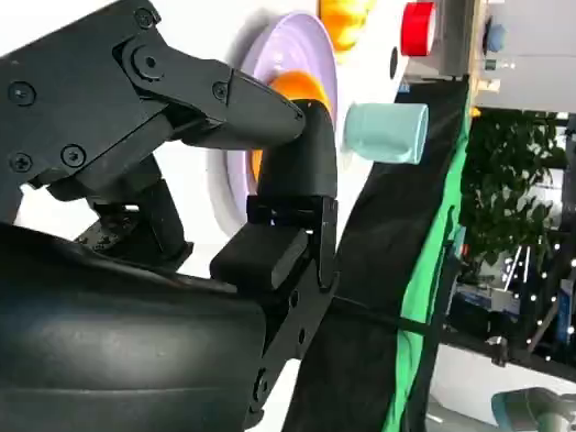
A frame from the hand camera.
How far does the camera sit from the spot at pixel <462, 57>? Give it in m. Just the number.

2.089

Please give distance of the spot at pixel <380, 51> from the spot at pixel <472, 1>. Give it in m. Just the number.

1.590

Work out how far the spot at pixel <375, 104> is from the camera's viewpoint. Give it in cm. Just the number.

56.5

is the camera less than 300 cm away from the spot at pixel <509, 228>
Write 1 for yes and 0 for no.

0

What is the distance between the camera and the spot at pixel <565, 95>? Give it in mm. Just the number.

2361

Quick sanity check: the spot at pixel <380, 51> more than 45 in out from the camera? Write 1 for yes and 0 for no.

0

